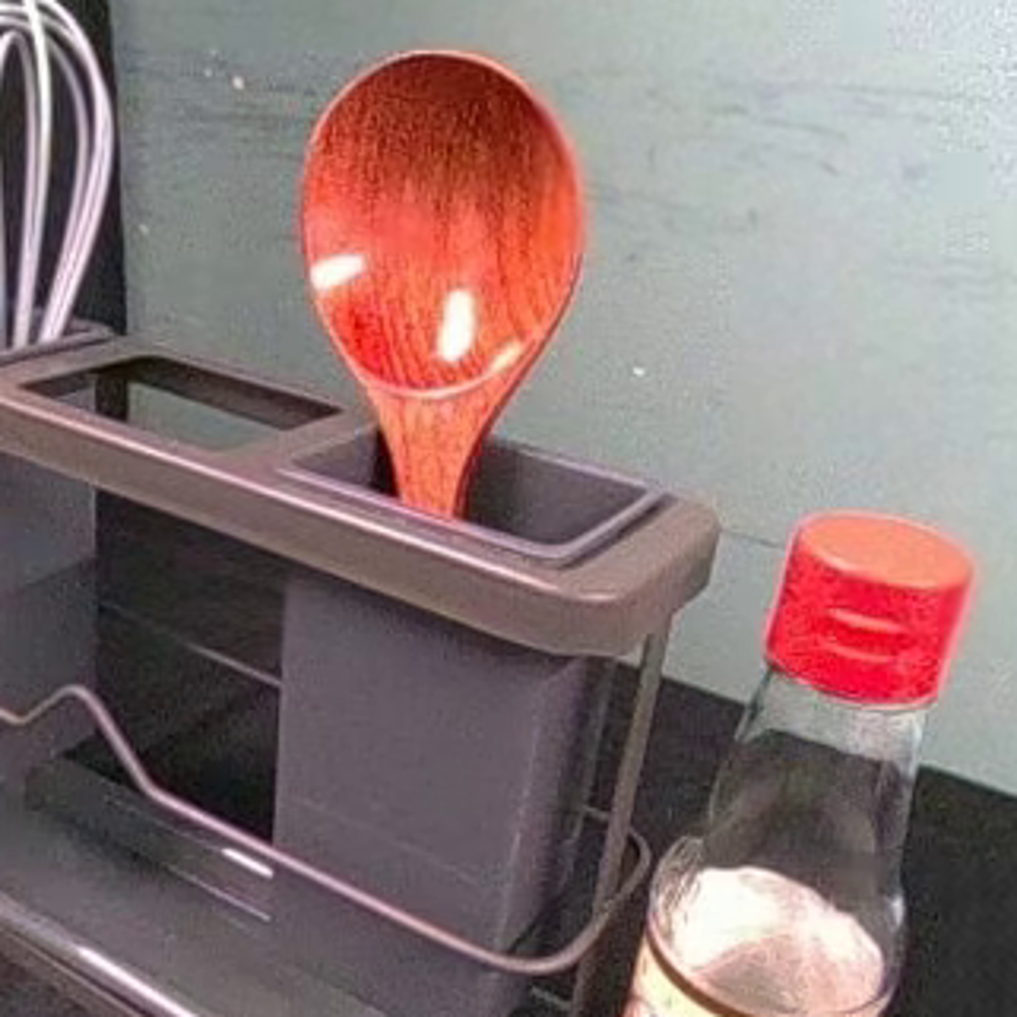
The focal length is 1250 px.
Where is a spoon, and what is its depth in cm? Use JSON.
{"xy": [438, 172], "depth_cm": 25.4}
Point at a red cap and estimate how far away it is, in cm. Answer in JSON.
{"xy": [876, 590], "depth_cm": 19.7}
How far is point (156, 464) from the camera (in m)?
0.248
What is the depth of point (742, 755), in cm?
22.7
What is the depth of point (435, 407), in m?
0.250
